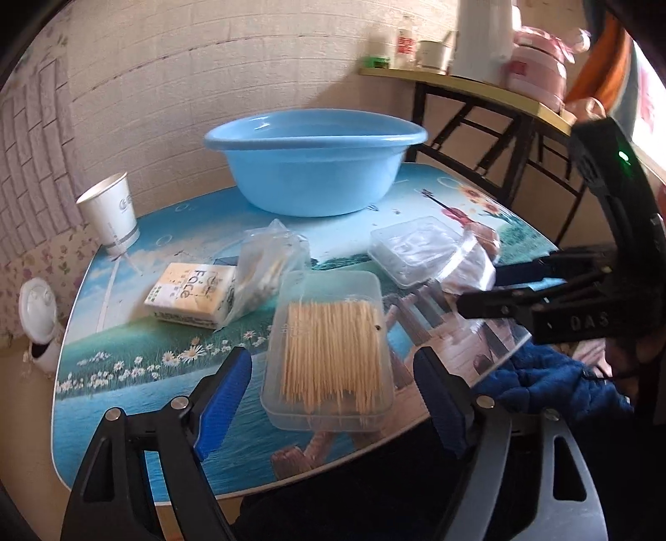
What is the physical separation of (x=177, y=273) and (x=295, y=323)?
0.103 m

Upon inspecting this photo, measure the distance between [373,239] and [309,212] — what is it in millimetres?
79

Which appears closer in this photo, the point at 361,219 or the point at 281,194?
the point at 281,194

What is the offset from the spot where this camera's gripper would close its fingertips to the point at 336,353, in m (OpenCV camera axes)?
(0.003, 0.006, 0.012)

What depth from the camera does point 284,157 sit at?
0.190 m

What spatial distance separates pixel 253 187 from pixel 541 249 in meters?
0.362

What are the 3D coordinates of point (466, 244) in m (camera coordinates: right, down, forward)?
(0.110, -0.031, 0.188)

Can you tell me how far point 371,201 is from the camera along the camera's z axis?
10.62 inches

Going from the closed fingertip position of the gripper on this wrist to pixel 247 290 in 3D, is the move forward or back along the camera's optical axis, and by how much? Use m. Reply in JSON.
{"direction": "forward", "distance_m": 0.034}

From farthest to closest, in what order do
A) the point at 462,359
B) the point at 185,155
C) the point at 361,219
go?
the point at 185,155 > the point at 361,219 > the point at 462,359

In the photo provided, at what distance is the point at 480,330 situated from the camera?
0.166m

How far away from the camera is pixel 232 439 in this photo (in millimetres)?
112

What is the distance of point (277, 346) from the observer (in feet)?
0.481

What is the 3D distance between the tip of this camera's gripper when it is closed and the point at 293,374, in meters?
0.027

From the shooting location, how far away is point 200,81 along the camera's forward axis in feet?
1.516

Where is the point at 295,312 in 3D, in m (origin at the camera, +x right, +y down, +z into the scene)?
(-0.023, 0.019, 0.161)

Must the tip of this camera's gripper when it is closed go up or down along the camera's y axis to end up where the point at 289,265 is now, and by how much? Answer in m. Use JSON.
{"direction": "up", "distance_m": 0.046}

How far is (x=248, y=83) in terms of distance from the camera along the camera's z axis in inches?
20.64

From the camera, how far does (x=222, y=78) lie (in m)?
0.485

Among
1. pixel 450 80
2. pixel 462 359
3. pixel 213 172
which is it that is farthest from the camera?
pixel 213 172

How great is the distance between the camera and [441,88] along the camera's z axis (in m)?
0.584

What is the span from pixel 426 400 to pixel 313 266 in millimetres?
148

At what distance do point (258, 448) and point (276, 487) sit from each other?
24 millimetres

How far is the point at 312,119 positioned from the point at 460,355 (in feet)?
1.265

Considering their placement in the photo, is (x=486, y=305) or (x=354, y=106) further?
(x=354, y=106)

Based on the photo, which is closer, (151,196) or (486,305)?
(486,305)

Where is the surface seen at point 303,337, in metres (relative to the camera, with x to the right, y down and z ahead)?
(-0.017, 0.033, 0.149)
